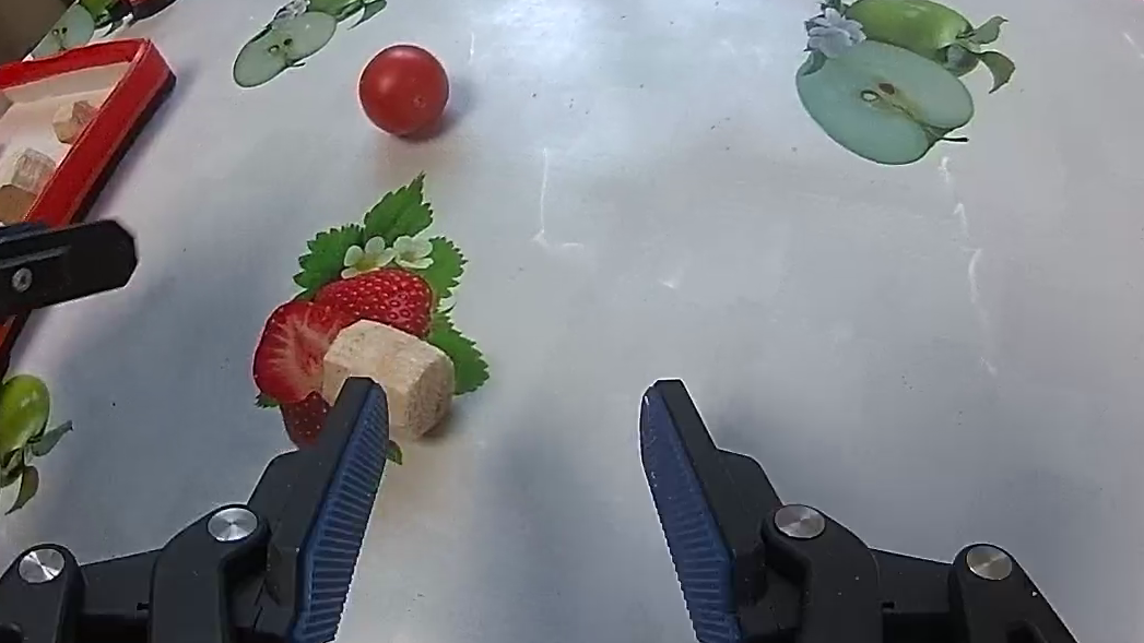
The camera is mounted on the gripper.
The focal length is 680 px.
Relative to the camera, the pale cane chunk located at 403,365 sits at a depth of 0.150 meters.
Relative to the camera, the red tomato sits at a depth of 0.219 meters.
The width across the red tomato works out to 0.030 meters.
